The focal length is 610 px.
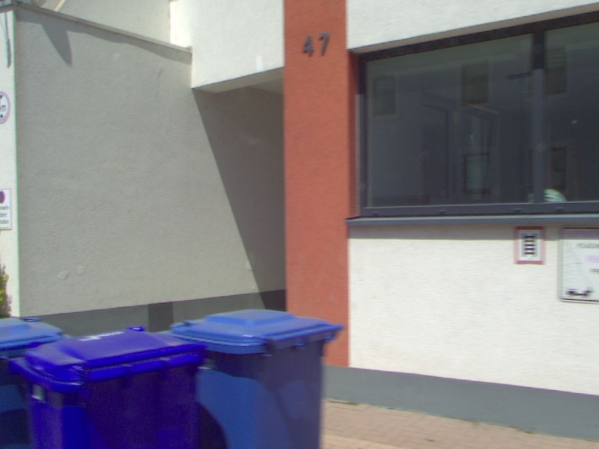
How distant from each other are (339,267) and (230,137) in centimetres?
601

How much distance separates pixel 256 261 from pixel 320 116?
6216 millimetres

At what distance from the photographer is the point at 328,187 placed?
525cm

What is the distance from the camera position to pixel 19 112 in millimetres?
7901

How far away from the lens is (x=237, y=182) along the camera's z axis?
10.9 m

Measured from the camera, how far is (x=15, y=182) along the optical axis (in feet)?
25.9

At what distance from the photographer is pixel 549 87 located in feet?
14.5

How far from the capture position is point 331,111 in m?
5.22

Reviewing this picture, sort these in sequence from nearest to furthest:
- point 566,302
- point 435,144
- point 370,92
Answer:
point 566,302 → point 370,92 → point 435,144

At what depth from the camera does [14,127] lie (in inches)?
311

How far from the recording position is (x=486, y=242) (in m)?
4.52

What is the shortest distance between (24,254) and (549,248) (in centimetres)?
638

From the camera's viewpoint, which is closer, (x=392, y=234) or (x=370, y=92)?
(x=392, y=234)

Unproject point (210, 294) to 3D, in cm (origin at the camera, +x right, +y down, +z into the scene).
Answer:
(-148, 114, 1034)

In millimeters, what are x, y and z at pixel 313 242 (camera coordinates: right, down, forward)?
(124, 150, 5336)

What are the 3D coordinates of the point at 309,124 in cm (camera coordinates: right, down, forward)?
(9, -83, 534)

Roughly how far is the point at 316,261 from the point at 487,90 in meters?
2.82

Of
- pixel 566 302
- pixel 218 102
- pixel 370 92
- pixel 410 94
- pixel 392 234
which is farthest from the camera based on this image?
pixel 218 102

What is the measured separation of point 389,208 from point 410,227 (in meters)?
0.30

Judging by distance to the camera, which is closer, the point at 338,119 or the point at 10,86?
the point at 338,119

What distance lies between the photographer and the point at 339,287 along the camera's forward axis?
5.19 m

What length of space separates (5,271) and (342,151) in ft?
17.0

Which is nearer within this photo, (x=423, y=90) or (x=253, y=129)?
(x=423, y=90)
